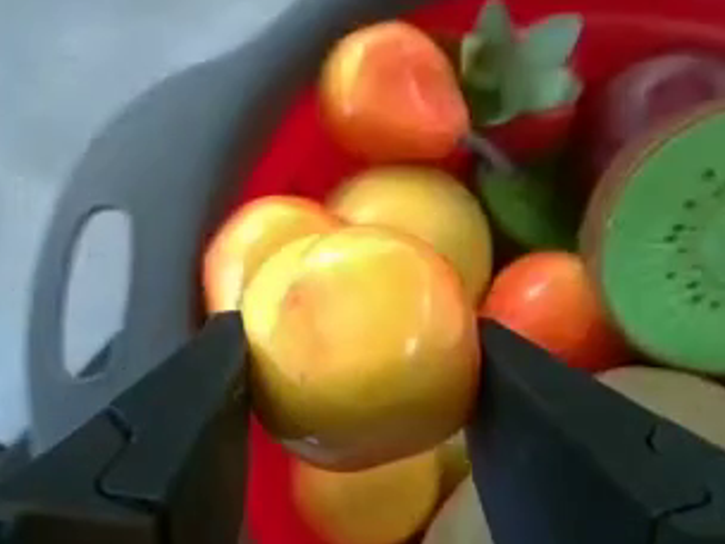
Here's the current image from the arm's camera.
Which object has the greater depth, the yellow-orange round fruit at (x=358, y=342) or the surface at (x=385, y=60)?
the surface at (x=385, y=60)
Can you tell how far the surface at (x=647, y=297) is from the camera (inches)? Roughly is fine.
around 5 inches
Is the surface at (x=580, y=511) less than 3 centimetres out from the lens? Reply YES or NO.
NO
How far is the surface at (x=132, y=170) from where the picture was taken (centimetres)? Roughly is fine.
around 15 centimetres
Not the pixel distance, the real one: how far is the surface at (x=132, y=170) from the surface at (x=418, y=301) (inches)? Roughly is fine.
around 3 inches
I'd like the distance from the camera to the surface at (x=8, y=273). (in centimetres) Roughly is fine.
around 124 centimetres
